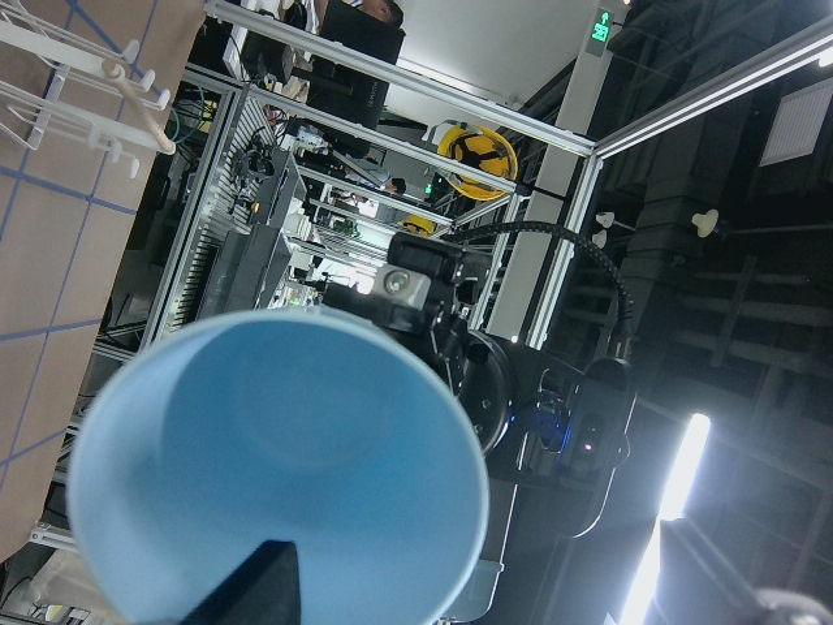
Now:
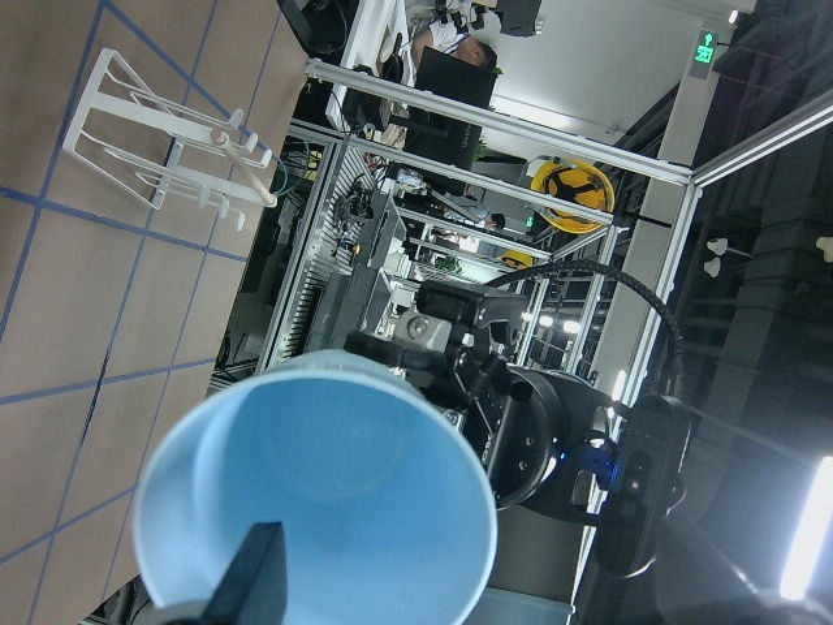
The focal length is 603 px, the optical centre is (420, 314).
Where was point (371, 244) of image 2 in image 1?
[270, 202]
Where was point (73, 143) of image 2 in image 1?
out of view
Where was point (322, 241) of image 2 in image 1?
[218, 197]
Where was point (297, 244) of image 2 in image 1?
[190, 199]
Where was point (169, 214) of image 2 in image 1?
[49, 156]
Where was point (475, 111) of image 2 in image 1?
[384, 66]
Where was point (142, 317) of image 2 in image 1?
[16, 271]
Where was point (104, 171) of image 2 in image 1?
out of view
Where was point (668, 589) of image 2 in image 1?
on the gripper
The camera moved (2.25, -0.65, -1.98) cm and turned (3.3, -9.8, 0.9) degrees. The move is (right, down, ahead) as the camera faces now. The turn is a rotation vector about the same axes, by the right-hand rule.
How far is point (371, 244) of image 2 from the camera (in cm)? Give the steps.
In image 1: (270, 202)
Lens distortion: small
With the camera's turn undone = (270, 202) rotated by (-3.3, 9.8, -0.9) degrees = (375, 242)
Disparity in x = 375 − 371 = 4 px, too small to triangulate
Estimated depth ≈ 250.2 cm
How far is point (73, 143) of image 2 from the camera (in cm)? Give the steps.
In image 1: out of view, so can't triangulate
Estimated depth ≈ 69.4 cm
